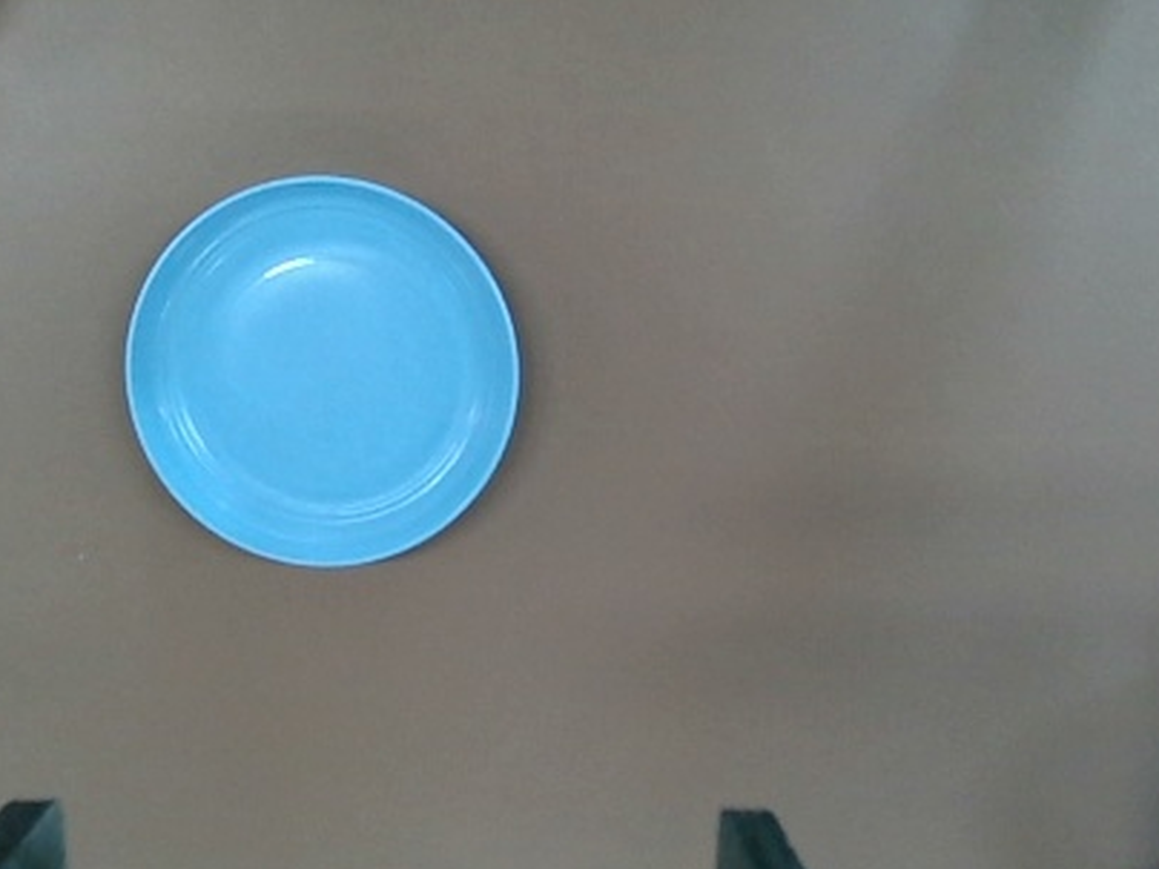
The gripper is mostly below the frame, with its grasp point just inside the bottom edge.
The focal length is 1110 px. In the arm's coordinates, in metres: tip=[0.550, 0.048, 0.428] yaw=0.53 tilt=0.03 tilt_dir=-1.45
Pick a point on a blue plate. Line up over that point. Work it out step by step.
Blue plate: at (325, 348)
Going straight down, the gripper lands at: (455, 432)
Offset right in the image ≈ -0.066 m
Offset up in the image ≈ 0.043 m
Image right, in the arm's axes = (cos(yaw), sin(yaw)) = (cos(0.53), sin(0.53)) = (0.863, 0.506)
Image up, in the arm's axes = (-sin(yaw), cos(yaw)) = (-0.506, 0.863)
Move = offset right × image right + offset up × image up = -0.066 × (0.863, 0.506) + 0.043 × (-0.506, 0.863) = (-0.079, 0.004) m
Target = tip + move = (0.550, 0.048) + (-0.079, 0.004) = (0.471, 0.052) m
Length of the move = √((-0.079)² + 0.004²) = 0.079 m
Lined up already (within 0.02 m)? 0.079 ≥ 0.02, so no
